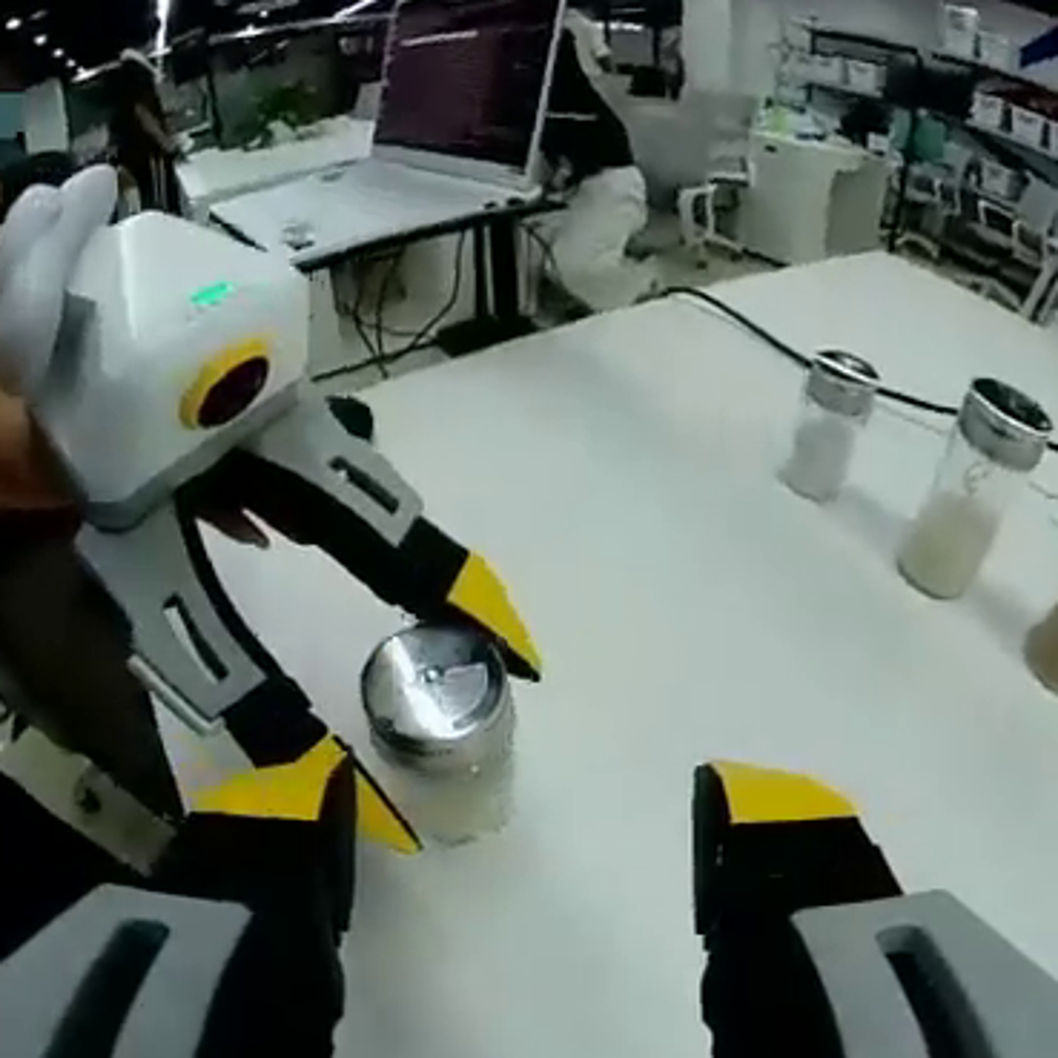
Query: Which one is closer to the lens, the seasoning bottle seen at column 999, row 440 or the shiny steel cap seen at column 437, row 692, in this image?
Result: shiny steel cap
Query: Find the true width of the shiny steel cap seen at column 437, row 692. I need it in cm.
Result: 4
